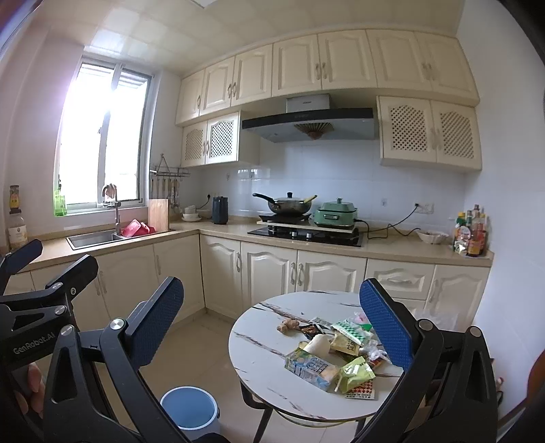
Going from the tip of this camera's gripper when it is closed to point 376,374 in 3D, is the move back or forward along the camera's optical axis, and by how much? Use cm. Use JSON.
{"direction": "forward", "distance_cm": 20.2}

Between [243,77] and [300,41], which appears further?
[243,77]

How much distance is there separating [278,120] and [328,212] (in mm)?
681

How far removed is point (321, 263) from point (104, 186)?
1.55 meters

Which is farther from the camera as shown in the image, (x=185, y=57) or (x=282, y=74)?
(x=185, y=57)

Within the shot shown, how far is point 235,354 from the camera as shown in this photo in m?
0.43

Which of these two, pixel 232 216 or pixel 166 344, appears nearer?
pixel 166 344

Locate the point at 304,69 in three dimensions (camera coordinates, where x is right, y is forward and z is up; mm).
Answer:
(242, 1191, 1054)

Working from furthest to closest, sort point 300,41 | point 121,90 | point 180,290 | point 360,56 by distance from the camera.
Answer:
point 121,90 > point 300,41 > point 360,56 > point 180,290

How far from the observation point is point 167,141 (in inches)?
71.43

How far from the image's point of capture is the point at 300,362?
0.37m

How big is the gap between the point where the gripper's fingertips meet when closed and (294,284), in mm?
1188

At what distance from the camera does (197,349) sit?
1.19 meters

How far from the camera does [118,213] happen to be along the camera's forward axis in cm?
132.9

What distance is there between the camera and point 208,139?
1807 mm

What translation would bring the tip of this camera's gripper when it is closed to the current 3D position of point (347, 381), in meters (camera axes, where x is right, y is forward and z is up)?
(0.155, 0.182, -0.290)

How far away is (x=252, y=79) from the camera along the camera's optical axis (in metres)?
1.39

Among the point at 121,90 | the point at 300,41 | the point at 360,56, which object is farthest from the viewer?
the point at 121,90

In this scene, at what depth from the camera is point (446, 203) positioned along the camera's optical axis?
3.954 ft

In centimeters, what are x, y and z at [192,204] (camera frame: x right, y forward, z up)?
(-84.5, 217.6, 16.0)

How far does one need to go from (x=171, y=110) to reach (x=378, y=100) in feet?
6.20

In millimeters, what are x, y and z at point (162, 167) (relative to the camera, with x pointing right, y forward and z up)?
(-1041, 1809, 505)

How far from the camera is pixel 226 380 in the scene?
37.13 inches

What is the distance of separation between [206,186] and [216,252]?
101.9 centimetres

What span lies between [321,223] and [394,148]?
68.3 cm

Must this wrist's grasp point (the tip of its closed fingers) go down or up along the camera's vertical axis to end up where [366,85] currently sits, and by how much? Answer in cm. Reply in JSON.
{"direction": "up", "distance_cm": 87.9}

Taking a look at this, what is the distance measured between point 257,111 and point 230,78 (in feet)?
1.28
